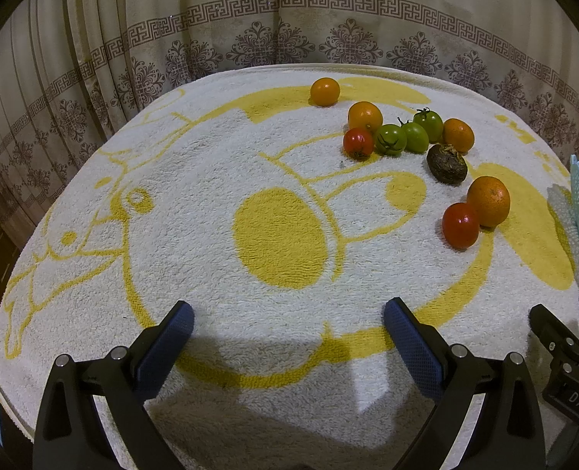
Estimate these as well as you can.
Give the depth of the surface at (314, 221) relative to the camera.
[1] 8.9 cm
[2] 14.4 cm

[2] 14.4 cm

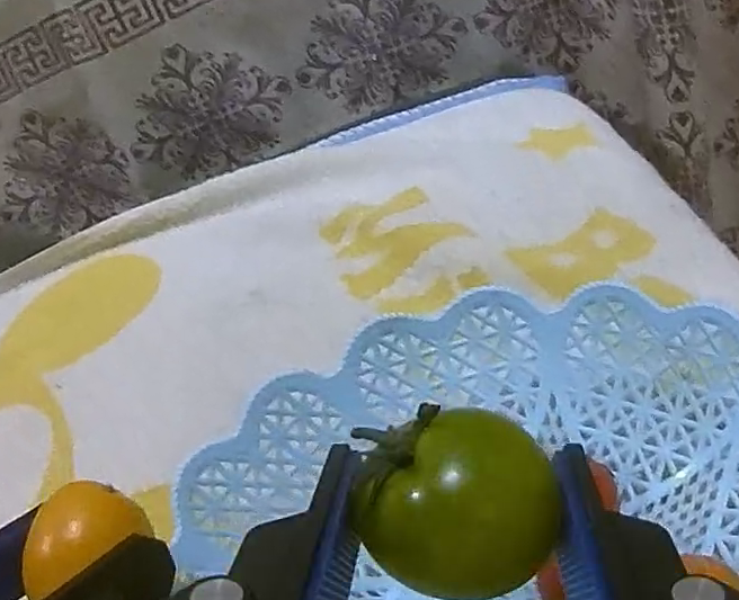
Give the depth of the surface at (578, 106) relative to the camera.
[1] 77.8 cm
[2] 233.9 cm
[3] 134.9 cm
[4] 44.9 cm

[4] 44.9 cm

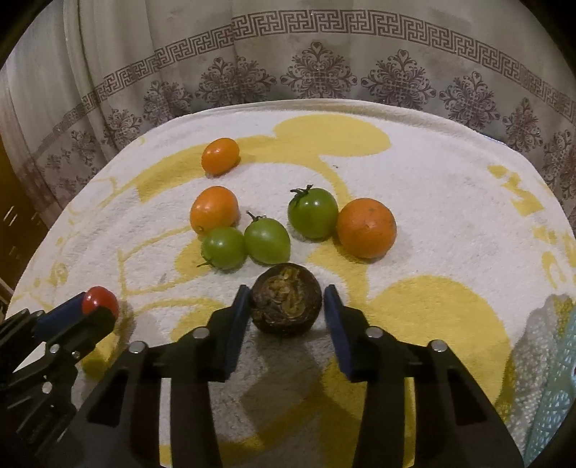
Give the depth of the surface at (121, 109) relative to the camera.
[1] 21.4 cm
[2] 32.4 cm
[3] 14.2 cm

[2] 32.4 cm

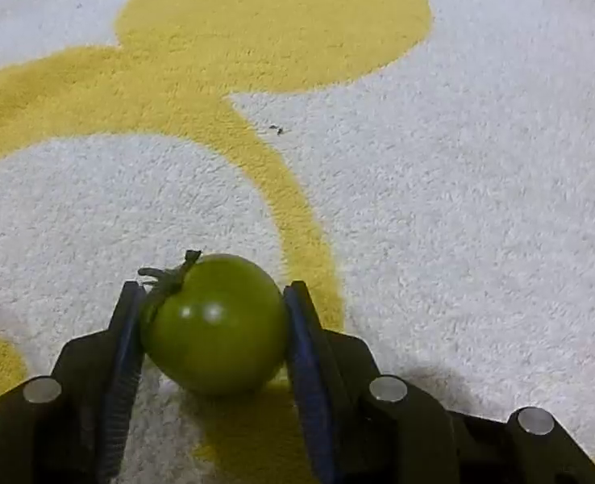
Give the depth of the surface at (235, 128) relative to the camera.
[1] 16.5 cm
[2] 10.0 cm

[1] 16.5 cm

